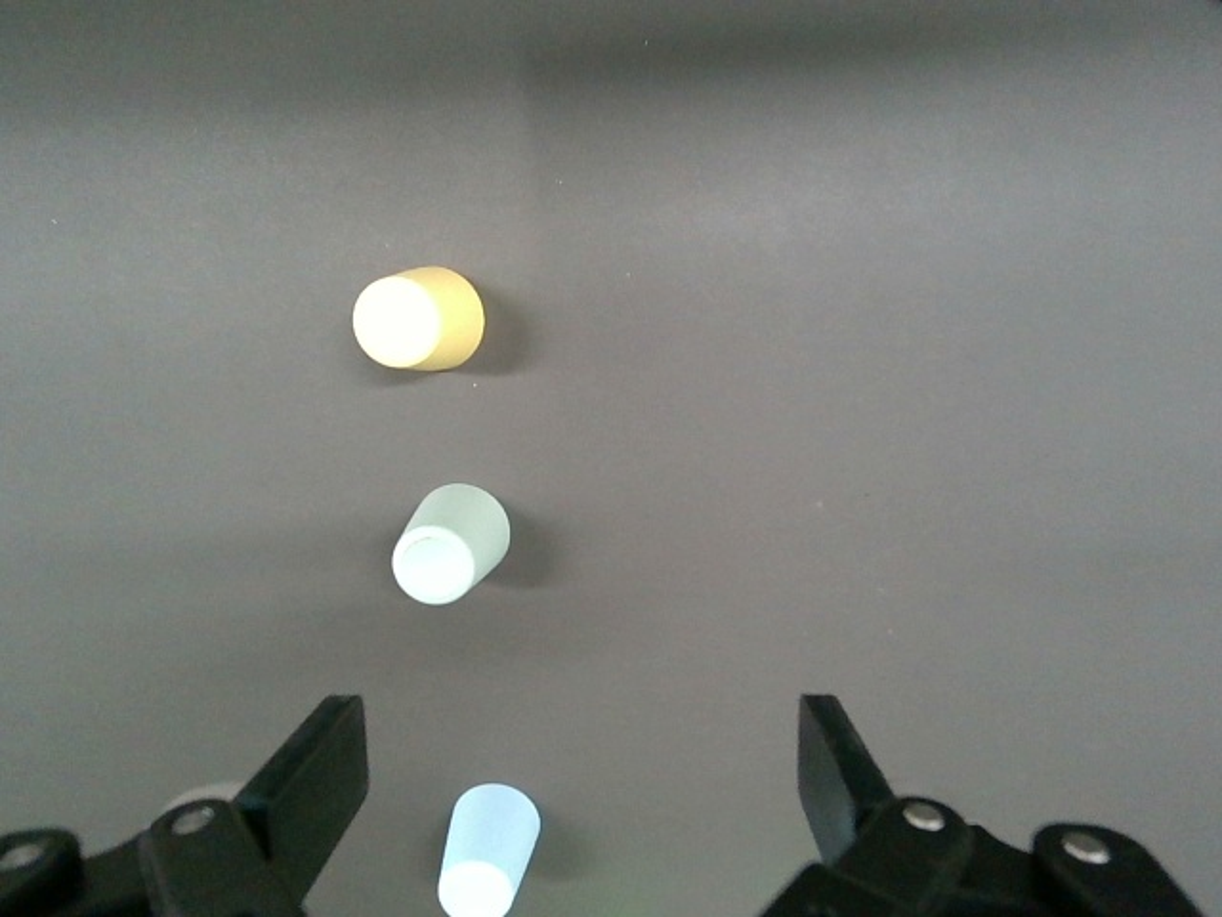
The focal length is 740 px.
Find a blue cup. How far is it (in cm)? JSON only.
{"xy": [489, 853], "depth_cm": 56.0}
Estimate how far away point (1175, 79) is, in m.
0.500
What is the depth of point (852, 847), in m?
0.100
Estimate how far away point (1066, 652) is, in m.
0.591
